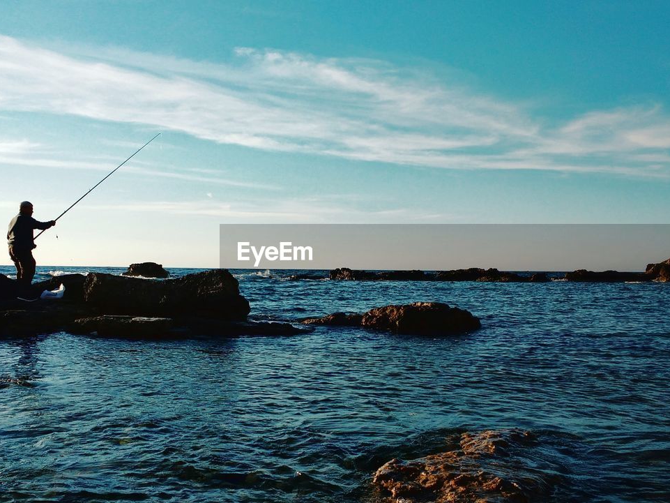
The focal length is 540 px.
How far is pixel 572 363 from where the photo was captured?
40.6 feet

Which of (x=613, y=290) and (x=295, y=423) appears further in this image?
(x=613, y=290)

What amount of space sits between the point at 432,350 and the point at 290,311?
12.8 metres

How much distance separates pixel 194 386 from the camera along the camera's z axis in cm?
943

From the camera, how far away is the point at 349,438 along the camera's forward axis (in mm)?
6641

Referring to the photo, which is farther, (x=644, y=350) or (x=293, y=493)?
(x=644, y=350)

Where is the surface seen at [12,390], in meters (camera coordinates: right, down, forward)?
(-5.06, 2.18, 8.63)

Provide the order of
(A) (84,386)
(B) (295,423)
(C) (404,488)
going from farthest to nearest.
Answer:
(A) (84,386)
(B) (295,423)
(C) (404,488)

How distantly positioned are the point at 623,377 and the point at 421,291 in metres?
39.3

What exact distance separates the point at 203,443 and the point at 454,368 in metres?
6.64

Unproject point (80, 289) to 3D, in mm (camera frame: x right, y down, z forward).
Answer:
(-8929, 1355, 19213)

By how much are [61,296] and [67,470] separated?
15198 mm

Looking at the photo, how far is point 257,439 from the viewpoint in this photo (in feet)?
21.5

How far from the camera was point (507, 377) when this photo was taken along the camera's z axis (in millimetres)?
10720

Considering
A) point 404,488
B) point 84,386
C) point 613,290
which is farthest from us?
point 613,290

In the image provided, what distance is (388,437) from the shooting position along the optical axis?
668 centimetres

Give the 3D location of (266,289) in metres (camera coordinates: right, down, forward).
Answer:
(-5.93, 3.30, 47.08)

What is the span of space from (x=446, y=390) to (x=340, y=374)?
91.0 inches

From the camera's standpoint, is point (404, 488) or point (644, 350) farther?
point (644, 350)

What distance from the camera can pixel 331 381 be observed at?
10.2 metres

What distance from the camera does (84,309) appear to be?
691 inches

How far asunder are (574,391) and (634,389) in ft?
3.92

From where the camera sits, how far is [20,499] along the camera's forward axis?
189 inches
